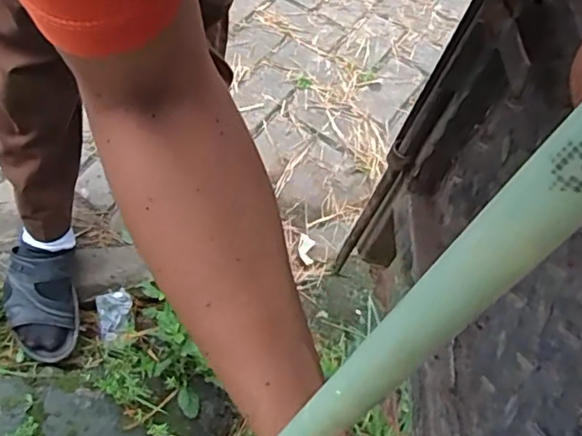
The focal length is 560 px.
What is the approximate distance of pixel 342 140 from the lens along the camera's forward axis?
3.941 ft

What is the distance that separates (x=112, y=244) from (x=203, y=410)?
332 mm

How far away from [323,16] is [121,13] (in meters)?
1.27

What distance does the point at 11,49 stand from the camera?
2.035ft

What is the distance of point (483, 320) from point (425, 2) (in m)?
1.31

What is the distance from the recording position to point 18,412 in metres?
0.76

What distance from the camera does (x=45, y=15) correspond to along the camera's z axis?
215 millimetres

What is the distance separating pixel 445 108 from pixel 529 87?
0.228ft

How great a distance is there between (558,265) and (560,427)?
8.2 centimetres

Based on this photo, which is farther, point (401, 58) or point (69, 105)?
point (401, 58)

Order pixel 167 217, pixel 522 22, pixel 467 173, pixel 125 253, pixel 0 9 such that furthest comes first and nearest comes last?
1. pixel 125 253
2. pixel 0 9
3. pixel 467 173
4. pixel 522 22
5. pixel 167 217

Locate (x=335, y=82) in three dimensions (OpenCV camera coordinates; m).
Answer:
(0.095, -0.305, 1.286)

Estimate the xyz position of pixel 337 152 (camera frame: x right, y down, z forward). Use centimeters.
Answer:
(9.3, -13.5, 118.6)

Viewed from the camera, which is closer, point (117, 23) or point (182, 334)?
point (117, 23)

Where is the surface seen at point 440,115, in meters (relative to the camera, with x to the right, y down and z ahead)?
(0.110, -0.077, 0.436)

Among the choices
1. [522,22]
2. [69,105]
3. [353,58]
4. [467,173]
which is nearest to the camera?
[522,22]

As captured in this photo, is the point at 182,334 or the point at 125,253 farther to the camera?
the point at 125,253

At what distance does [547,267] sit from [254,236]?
16.2 centimetres

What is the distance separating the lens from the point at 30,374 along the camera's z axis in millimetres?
829

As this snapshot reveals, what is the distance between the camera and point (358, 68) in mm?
1323

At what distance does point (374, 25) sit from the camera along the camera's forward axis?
1.42 metres

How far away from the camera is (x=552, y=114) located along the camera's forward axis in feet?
1.15

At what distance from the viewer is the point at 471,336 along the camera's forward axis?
0.39 metres
